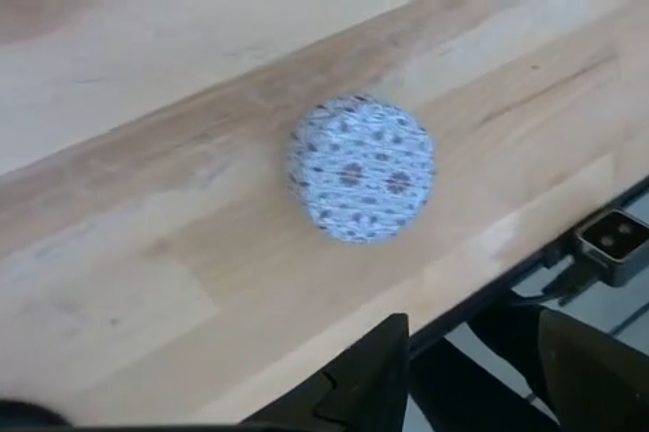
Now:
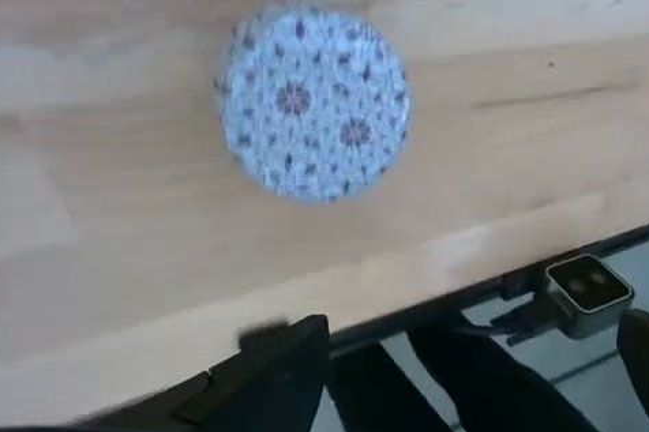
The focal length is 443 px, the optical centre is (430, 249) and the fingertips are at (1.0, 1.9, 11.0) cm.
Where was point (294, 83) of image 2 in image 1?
[349, 165]
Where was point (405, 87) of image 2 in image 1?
[426, 139]
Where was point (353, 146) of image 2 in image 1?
[399, 192]
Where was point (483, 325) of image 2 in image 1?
[534, 295]
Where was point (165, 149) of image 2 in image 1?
[262, 232]
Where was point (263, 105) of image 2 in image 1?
[331, 186]
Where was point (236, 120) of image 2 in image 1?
[316, 203]
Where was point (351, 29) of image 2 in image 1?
[377, 113]
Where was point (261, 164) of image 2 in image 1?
[340, 227]
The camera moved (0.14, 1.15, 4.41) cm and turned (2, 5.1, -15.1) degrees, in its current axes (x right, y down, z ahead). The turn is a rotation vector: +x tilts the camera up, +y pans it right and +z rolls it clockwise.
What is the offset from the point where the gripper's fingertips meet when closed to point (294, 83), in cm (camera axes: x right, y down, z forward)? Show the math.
In image 1: (349, 165)
Lens distortion: small
Corrected for the turn = (349, 165) rotated by (-2, -5.1, 15.1) degrees = (332, 156)
Disparity in y = 156 - 83 = 73 px
Pixels from centre = 156 - 249 = -93 px
Depth = (focal length × move down - pixels from centre × move ahead) / disparity = (443 × 1.15 - (-93) × 4.41) / 73 = (509.45 - (-410.13)) / 73 = 919.58 / 73 = 12.6 cm
Right of the camera = (x - centre x) × depth / focal length = (294 - 430) × 12.6 / 443 = -3.9 cm
Down from the camera = (y - centre y) × depth / focal length = (83 - 249) × 12.6 / 443 = -4.7 cm
Offset = (right, down, depth) - fingertips = (-3.9, -4.7, 12.6) - (1.0, 1.9, 11.0) = (-4.9, -6.6, 1.6) cm
If I closed now, would that point be between the fingertips? no
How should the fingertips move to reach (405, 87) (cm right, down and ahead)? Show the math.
In image 1: (426, 139)
Lens distortion: small
Corrected for the turn = (426, 139) rotated by (-2, -5.1, 15.1) degrees = (414, 153)
Disparity in y = 153 - 87 = 66 px
Pixels from centre = 153 - 249 = -96 px
Depth = (focal length × move down - pixels from centre × move ahead) / disparity = (443 × 1.15 - (-96) × 4.41) / 66 = (509.45 - (-423.36)) / 66 = 932.81 / 66 = 14.1 cm
Right of the camera = (x - centre x) × depth / focal length = (405 - 430) × 14.1 / 443 = -0.8 cm
Down from the camera = (y - centre y) × depth / focal length = (87 - 249) × 14.1 / 443 = -5.2 cm
Offset = (right, down, depth) - fingertips = (-0.8, -5.2, 14.1) - (1.0, 1.9, 11.0) = (-1.8, -7.1, 3.1) cm
If I closed now, would that point be between the fingertips? no
